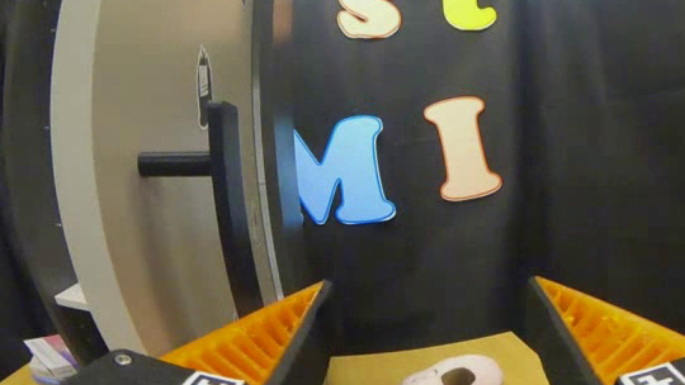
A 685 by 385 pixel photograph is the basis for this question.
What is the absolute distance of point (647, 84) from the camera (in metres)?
0.63

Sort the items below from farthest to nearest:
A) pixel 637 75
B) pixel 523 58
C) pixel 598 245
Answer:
pixel 523 58
pixel 598 245
pixel 637 75

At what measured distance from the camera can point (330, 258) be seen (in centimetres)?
97.5

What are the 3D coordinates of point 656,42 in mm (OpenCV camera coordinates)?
(628, -317, 585)

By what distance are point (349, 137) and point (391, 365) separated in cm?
60.7

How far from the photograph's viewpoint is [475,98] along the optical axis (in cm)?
93.8

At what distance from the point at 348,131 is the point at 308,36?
293 millimetres

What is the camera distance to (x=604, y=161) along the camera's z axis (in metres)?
0.76

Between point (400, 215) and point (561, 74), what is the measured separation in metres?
0.56

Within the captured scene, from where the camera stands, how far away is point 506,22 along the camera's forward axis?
3.049 ft

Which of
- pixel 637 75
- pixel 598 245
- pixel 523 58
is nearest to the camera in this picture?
pixel 637 75

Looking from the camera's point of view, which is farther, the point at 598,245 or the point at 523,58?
the point at 523,58

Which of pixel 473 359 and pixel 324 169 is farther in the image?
pixel 324 169

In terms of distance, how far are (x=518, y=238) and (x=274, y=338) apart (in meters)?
0.94

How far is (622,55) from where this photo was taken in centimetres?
67.5

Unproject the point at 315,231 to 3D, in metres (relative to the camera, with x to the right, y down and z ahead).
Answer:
(-0.066, 0.106, 0.969)

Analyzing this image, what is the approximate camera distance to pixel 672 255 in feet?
2.00

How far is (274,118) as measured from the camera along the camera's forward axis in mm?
414

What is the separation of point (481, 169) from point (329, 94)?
16.64 inches

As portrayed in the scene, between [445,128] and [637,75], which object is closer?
[637,75]

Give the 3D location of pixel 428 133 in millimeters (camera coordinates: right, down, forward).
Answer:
(204, -158, 946)

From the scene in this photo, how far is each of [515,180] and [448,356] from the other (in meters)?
0.51

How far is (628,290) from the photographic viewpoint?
70.9 centimetres
